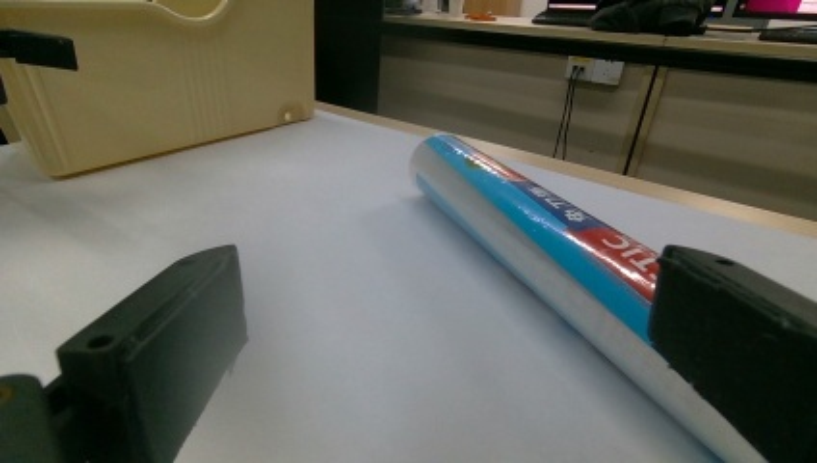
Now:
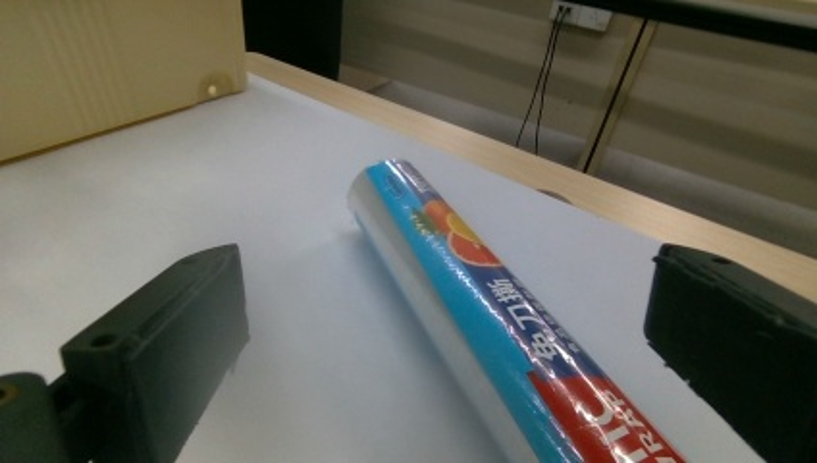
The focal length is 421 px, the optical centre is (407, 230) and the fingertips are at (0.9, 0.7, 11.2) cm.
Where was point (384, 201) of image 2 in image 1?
[440, 155]
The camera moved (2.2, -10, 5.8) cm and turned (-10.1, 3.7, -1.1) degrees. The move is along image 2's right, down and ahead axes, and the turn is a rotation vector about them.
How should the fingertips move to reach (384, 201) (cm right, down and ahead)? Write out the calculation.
Match in image 1: (440, 155)
Lens distortion: small
With the camera's turn undone = (440, 155) rotated by (10.1, -3.7, 1.1) degrees = (416, 76)
Disparity in y = 76 - 201 = -125 px
Pixels from centre = 76 - 230 = -154 px
Depth = (focal length * move down - pixels from centre * move ahead) / disparity = (421 * (-10) - (-154) * 5.8) / (-125) = (-4210 - (-893.2)) / (-125) = -3316.8 / (-125) = 26.5 cm
Right of the camera = (x - centre x) * depth / focal length = (384 - 407) * 26.5 / 421 = -1.4 cm
Down from the camera = (y - centre y) * depth / focal length = (201 - 230) * 26.5 / 421 = -1.8 cm
From the fingertips = (right, down, depth) - fingertips = (-1.4, -1.8, 26.5) - (0.9, 0.7, 11.2) = (-2.3, -2.5, 15.3) cm
Between the fingers? no
